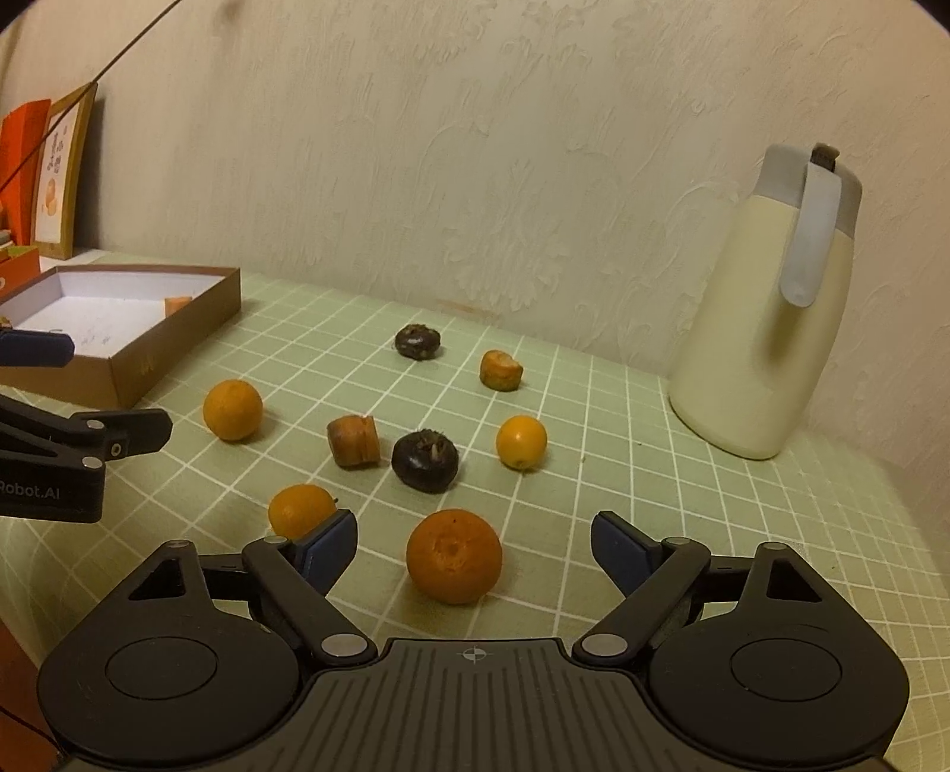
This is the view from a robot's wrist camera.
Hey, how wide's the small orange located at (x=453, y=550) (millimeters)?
Roughly 42 mm
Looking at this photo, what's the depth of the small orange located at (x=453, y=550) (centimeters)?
Roughly 18.1 cm
